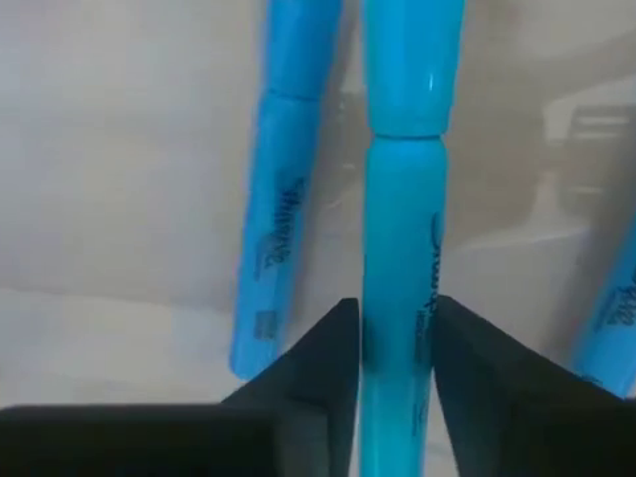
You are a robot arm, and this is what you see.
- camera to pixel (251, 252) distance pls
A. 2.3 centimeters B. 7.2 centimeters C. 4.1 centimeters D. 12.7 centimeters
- D
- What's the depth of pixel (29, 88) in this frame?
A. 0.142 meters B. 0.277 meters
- A
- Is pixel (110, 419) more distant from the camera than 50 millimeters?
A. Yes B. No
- B
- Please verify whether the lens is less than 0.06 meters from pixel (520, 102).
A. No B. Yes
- A
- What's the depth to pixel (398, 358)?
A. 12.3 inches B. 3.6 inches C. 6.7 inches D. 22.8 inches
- B
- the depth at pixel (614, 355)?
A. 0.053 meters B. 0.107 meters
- B
